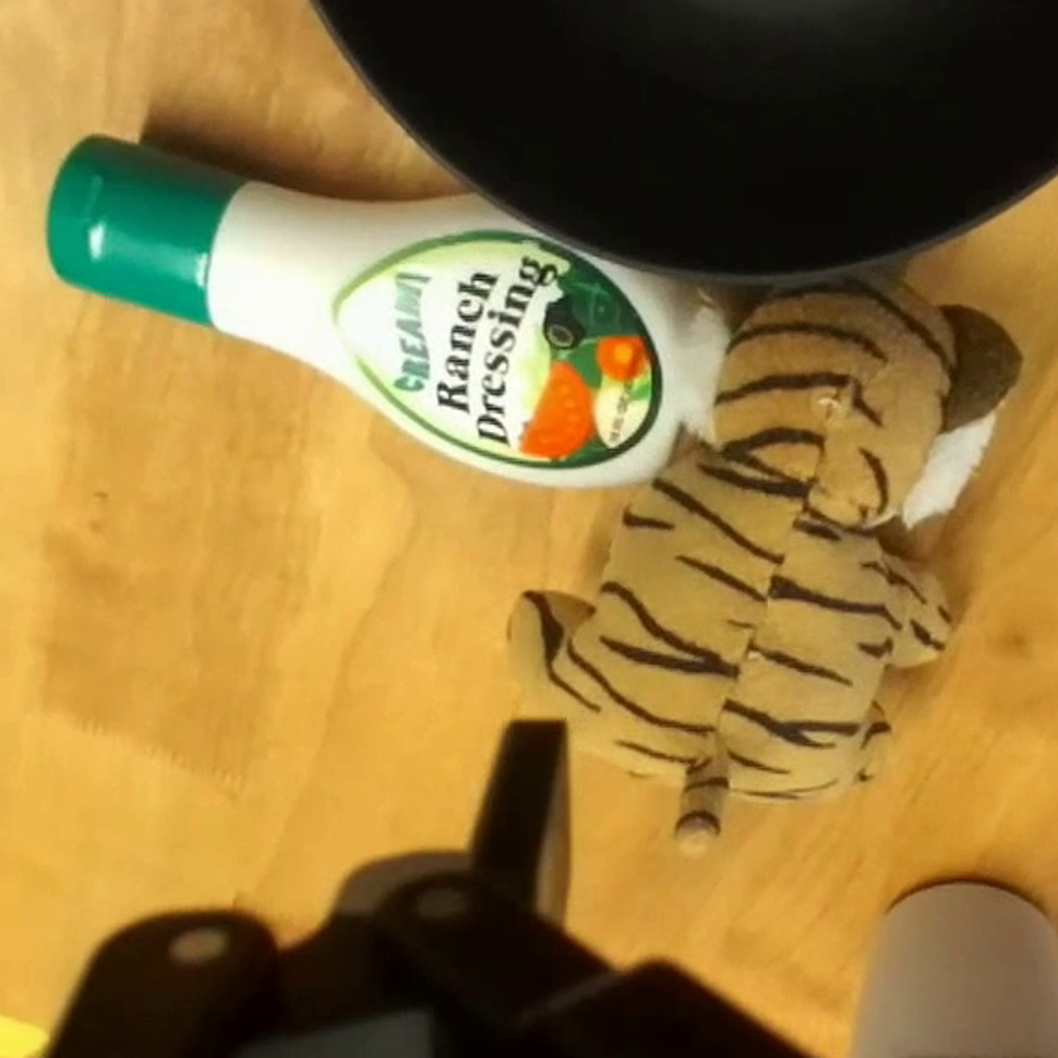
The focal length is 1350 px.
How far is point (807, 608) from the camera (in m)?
0.282
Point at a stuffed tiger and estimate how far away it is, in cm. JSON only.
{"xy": [708, 674], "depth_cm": 28.1}
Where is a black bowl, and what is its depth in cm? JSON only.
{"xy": [748, 115], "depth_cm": 28.4}
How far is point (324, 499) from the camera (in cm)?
36.9
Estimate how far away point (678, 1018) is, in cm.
9.2
